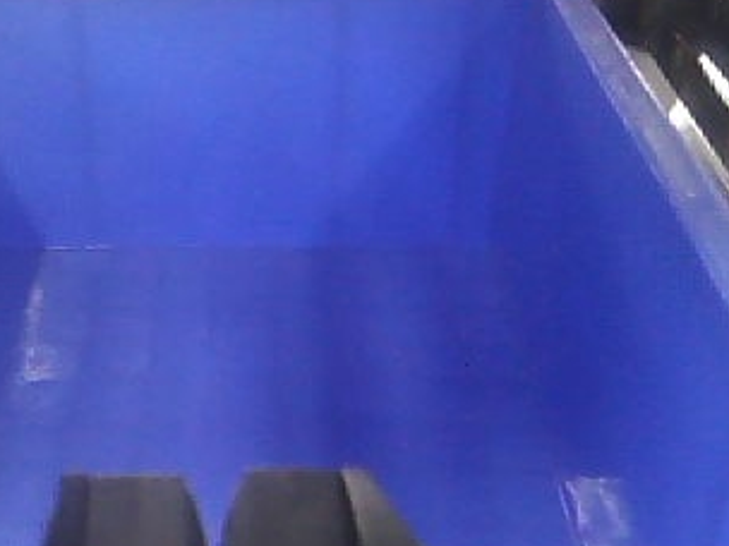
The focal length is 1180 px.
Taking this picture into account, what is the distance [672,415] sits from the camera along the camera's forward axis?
1.325 feet

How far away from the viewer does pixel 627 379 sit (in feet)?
1.482

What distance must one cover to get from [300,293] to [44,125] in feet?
0.547

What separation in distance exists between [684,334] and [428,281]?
26.4 cm

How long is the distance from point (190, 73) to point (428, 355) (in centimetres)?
19.3

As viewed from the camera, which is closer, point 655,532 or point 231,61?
point 655,532

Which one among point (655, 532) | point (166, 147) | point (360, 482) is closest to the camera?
point (360, 482)

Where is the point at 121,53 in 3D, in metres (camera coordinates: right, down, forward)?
(-0.128, -0.116, 0.612)

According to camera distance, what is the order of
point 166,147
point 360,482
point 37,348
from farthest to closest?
1. point 166,147
2. point 37,348
3. point 360,482

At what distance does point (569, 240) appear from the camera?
52.5 centimetres

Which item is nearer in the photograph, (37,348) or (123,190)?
(37,348)

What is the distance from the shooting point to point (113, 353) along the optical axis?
1.933 ft

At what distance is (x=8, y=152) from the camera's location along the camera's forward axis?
2.080ft

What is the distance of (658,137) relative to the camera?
1.464 ft

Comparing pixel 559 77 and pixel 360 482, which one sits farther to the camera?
pixel 559 77

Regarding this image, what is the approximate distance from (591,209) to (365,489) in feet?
1.319

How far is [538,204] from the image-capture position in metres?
0.581

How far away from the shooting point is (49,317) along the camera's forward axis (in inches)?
24.03

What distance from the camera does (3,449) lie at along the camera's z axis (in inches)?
20.79

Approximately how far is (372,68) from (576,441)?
0.228 m

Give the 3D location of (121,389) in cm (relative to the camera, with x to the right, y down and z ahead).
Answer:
(-11.7, 5.6, 56.5)

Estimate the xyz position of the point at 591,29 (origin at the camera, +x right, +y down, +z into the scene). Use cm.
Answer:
(9.7, -10.6, 52.9)

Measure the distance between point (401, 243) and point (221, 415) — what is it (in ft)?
0.567
